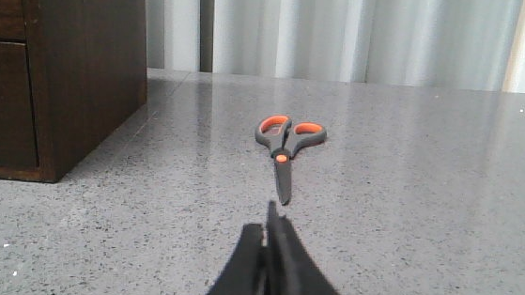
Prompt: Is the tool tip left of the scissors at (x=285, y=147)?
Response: Yes.

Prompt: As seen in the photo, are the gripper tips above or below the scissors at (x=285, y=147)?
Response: Below.

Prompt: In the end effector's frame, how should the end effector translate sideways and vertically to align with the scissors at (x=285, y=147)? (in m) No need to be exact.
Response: right: 0.02, down: 0.11

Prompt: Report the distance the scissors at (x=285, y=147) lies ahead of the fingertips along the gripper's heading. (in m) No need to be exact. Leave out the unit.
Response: 0.33

